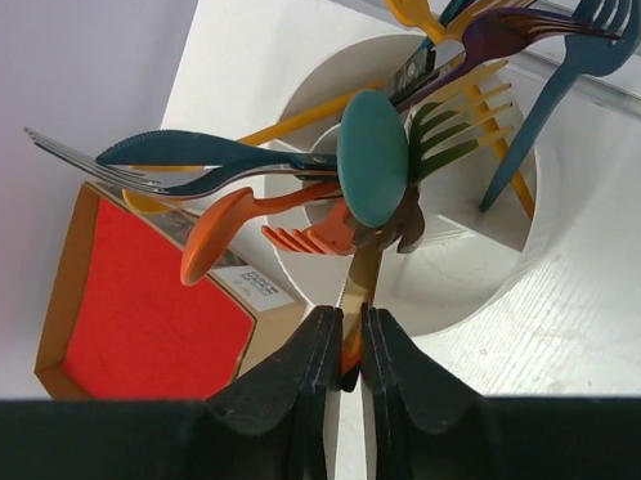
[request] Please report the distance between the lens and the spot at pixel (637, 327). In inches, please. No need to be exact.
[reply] about 11 inches
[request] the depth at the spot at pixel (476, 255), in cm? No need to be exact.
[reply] about 30 centimetres
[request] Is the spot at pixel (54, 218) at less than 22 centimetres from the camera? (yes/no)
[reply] no
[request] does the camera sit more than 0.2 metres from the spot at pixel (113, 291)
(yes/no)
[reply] yes
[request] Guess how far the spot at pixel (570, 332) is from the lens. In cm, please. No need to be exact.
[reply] about 29 centimetres
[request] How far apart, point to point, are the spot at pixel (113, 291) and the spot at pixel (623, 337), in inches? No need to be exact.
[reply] about 16 inches
